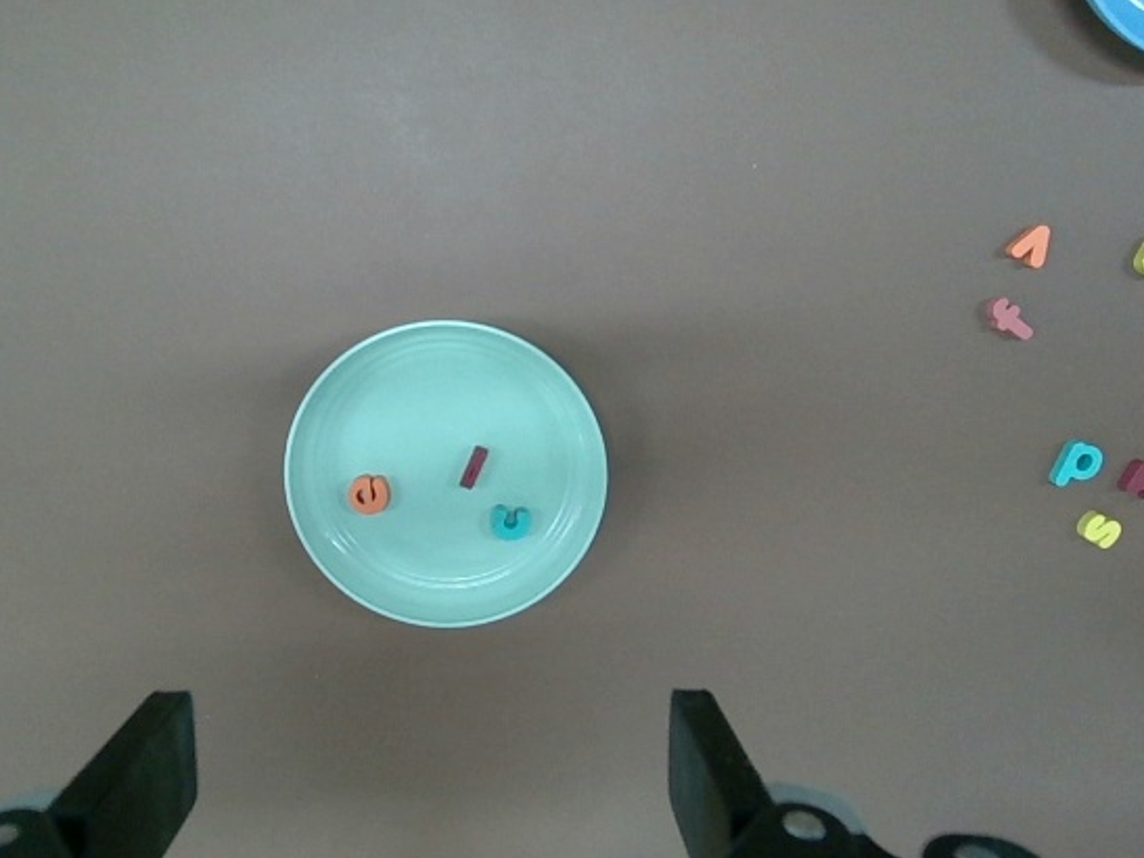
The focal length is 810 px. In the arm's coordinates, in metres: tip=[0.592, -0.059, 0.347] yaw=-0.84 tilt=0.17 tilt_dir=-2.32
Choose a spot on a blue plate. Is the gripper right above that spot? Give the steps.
Blue plate: at (402, 409)
Where the gripper would land: (460, 362)
Offset right in the image ≈ -0.037 m
Offset up in the image ≈ -0.029 m
Image right, in the arm's axes = (cos(yaw), sin(yaw)) = (cos(-0.84), sin(-0.84)) = (0.667, -0.745)
Image up, in the arm's axes = (-sin(yaw), cos(yaw)) = (0.745, 0.667)
Move = offset right × image right + offset up × image up = -0.037 × (0.667, -0.745) + (-0.029) × (0.745, 0.667) = (-0.046, 0.008) m
New position = tip + move = (0.592, -0.059) + (-0.046, 0.008) = (0.546, -0.051) m
Length of the move = √((-0.046)² + 0.008²) = 0.047 m
Lined up (within 0.02 m)? 0.047 ≥ 0.02, so no
